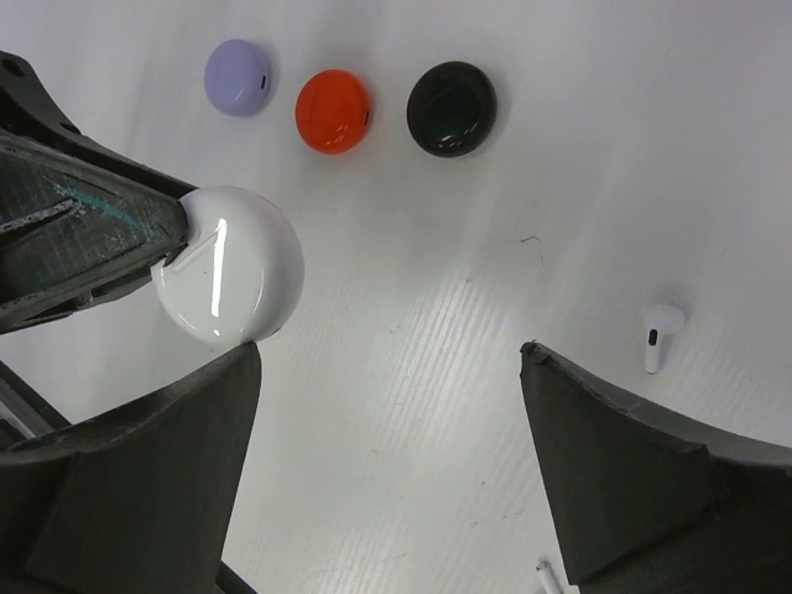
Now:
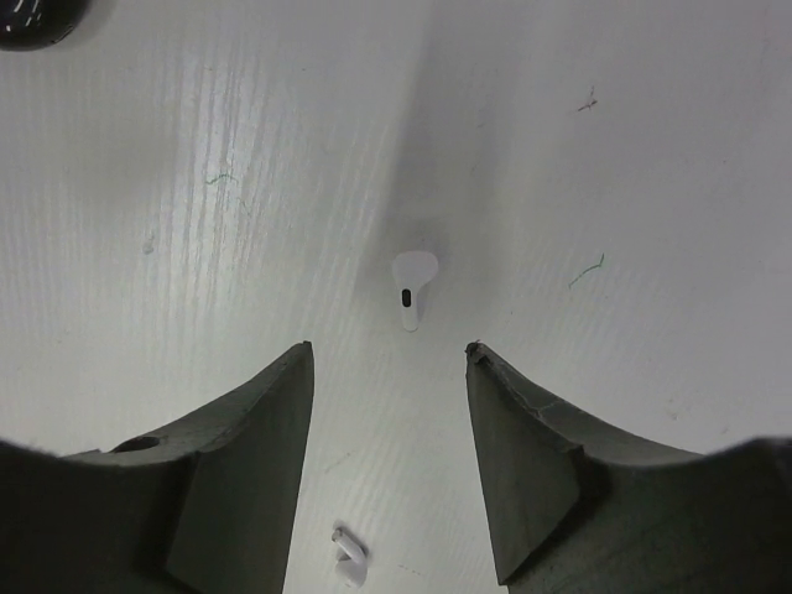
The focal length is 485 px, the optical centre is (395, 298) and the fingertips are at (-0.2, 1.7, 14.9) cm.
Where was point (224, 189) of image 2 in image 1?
[531, 247]
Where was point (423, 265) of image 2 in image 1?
[670, 317]
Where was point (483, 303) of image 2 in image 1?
[723, 361]
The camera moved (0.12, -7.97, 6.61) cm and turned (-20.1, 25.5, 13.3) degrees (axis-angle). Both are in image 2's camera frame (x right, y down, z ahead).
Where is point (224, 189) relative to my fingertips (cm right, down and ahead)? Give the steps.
In image 1: (531, 247)
Lens distortion: small
Corrected for the turn = (531, 247) rotated by (20.1, -25.5, -13.3) degrees = (275, 54)
Parallax in y = 54 - 189 = -135 px
Pixels from centre = 54 - 298 = -244 px
Depth = (focal length · move down - pixels from centre · move ahead) / parallax = (485 · (-7.97) - (-244) · 6.61) / (-135) = (-3865.45 - (-1612.84)) / (-135) = -2252.61 / (-135) = 16.7 cm
Right of the camera = (x - centre x) · depth / focal length = (224 - 395) · 16.7 / 485 = -5.9 cm
Down from the camera = (y - centre y) · depth / focal length = (189 - 298) · 16.7 / 485 = -3.8 cm
From the fingertips = (right, down, depth) - fingertips = (-5.9, -3.8, 16.7) - (-0.2, 1.7, 14.9) = (-5.7, -5.5, 1.8) cm
Between the fingers? no
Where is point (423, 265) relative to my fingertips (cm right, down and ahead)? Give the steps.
In image 1: (670, 317)
Lens distortion: small
Corrected for the turn = (670, 317) rotated by (20.1, -25.5, -13.3) degrees = (416, 113)
Parallax in y = 113 - 265 = -152 px
Pixels from centre = 113 - 298 = -185 px
Depth = (focal length · move down - pixels from centre · move ahead) / parallax = (485 · (-7.97) - (-185) · 6.61) / (-152) = (-3865.45 - (-1222.85)) / (-152) = -2642.6 / (-152) = 17.4 cm
Right of the camera = (x - centre x) · depth / focal length = (423 - 395) · 17.4 / 485 = 1.0 cm
Down from the camera = (y - centre y) · depth / focal length = (265 - 298) · 17.4 / 485 = -1.2 cm
From the fingertips = (right, down, depth) - fingertips = (1.0, -1.2, 17.4) - (-0.2, 1.7, 14.9) = (1.2, -2.9, 2.5) cm
Between the fingers? no
